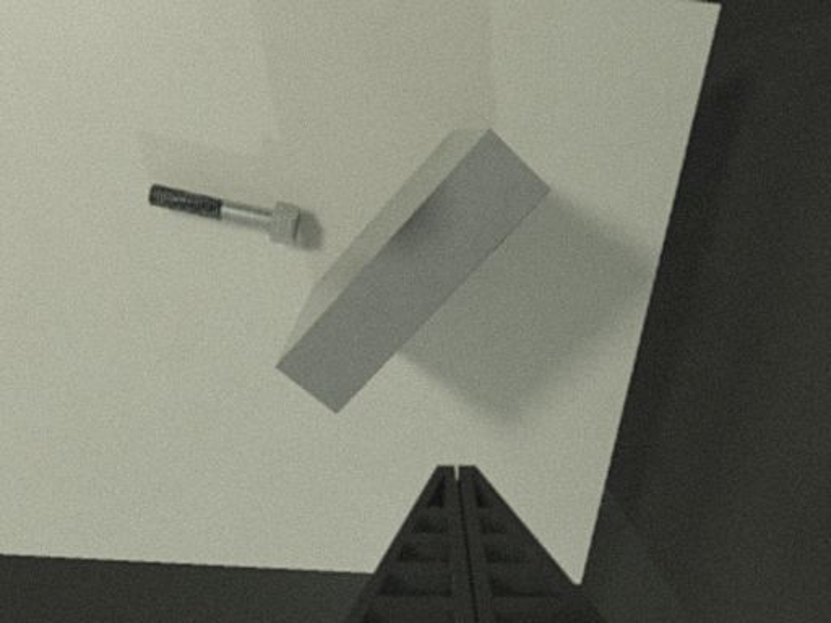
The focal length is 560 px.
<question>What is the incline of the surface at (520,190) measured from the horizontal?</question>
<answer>~0°</answer>
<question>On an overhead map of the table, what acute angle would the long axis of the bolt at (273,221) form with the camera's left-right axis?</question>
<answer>~13°</answer>
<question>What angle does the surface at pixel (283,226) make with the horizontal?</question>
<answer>~1°</answer>
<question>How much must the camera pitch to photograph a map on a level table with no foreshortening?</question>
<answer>~18°</answer>
